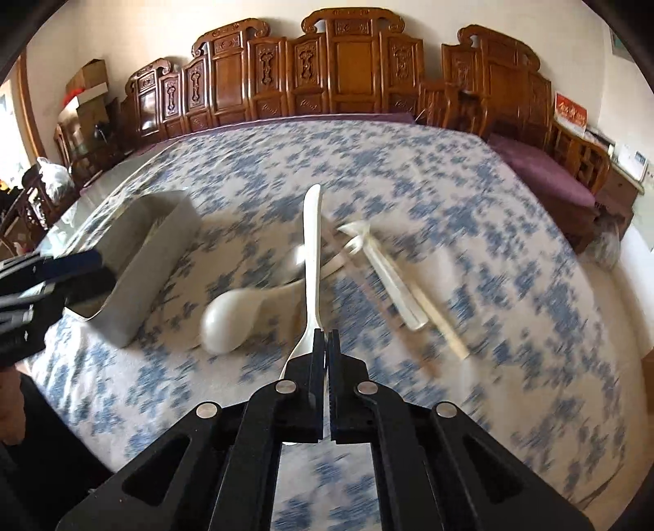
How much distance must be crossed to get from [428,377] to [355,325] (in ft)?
0.235

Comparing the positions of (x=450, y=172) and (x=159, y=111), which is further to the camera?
(x=159, y=111)

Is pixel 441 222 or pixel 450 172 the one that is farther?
pixel 450 172

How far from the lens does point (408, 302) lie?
0.204m

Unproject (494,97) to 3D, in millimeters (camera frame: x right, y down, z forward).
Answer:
(881, -927, 834)

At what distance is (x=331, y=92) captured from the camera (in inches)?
40.70

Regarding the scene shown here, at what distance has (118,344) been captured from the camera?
0.603 feet

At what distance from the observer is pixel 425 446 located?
6.3 cm

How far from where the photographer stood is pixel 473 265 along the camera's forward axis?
0.762 ft

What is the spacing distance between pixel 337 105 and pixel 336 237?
1.153m

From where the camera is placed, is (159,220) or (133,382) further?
(159,220)

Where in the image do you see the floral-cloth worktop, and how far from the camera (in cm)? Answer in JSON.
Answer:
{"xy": [470, 195], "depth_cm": 32.3}

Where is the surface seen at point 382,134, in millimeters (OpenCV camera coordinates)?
(132, -328, 509)

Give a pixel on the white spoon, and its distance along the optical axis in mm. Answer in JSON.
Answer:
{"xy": [312, 261], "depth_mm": 145}

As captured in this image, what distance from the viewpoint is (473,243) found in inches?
10.01

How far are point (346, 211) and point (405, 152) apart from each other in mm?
245

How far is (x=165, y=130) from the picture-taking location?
4.087 ft

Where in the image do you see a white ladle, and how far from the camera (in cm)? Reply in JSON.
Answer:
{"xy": [229, 323], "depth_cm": 17.9}

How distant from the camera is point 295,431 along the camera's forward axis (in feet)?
0.215

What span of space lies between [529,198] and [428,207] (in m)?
0.237
